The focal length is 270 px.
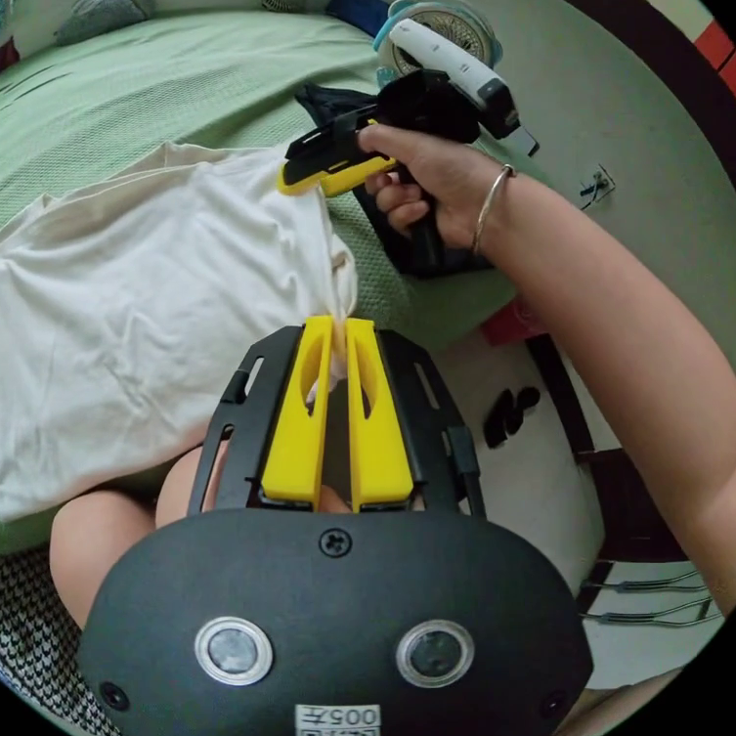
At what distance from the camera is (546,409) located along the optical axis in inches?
45.90

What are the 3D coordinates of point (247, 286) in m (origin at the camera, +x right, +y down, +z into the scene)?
(-0.108, -0.072, 0.223)

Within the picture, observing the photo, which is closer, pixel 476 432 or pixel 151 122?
pixel 151 122

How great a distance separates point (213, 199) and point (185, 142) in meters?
0.106

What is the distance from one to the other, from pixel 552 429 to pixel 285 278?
1406mm

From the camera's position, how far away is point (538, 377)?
46.23 inches

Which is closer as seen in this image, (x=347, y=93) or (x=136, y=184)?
(x=136, y=184)

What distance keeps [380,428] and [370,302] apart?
21.6 centimetres

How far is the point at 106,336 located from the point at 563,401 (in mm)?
1533

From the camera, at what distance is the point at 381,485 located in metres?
0.068

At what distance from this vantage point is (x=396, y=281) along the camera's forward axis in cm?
29.4

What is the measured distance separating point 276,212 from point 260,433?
251mm

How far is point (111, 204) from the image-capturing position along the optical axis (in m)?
0.166

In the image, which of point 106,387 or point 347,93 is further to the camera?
point 347,93

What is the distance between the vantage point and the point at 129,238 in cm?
18.1

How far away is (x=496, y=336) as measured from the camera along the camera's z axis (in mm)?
1006

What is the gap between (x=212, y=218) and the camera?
220 mm

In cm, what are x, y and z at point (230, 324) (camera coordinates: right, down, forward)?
(-11.6, -3.6, 21.0)

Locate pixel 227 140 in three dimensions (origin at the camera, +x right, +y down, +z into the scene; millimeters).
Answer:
(-174, -285, 237)

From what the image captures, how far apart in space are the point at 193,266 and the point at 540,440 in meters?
1.384

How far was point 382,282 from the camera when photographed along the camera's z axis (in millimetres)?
286

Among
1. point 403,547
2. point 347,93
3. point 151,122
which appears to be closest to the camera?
point 403,547

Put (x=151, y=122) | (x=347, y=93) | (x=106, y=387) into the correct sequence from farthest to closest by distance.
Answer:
(x=347, y=93), (x=151, y=122), (x=106, y=387)
